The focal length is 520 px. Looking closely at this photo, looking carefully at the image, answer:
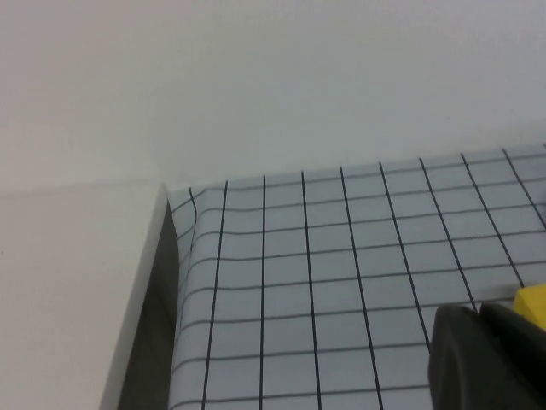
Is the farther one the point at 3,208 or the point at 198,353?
the point at 3,208

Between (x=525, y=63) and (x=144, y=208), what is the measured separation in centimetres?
51.8

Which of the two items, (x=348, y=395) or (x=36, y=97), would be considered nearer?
(x=348, y=395)

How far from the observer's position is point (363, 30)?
61.8 cm

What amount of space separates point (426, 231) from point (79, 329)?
1.307 ft

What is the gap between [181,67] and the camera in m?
0.64

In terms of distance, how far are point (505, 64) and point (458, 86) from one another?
59 mm

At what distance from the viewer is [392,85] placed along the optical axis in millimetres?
663

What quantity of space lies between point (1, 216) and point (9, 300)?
18.4 centimetres

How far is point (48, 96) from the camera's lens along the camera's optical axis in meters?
0.67

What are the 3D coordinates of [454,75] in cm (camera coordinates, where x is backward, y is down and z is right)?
(-65.6, -16.9, 22.5)

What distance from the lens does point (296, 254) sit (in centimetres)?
61.0

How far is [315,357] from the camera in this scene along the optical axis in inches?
19.54

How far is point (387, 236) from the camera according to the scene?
0.61m

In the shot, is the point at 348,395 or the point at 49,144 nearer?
the point at 348,395

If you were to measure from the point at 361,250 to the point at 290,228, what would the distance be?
0.318 ft

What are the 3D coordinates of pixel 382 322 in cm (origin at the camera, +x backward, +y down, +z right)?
(-51.7, 11.1, 10.7)

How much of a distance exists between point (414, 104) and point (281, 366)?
384mm

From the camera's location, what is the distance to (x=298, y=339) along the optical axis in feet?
1.69

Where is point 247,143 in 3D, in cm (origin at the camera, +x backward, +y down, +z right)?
(-71.5, -9.2, -3.7)

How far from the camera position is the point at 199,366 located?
50.4cm
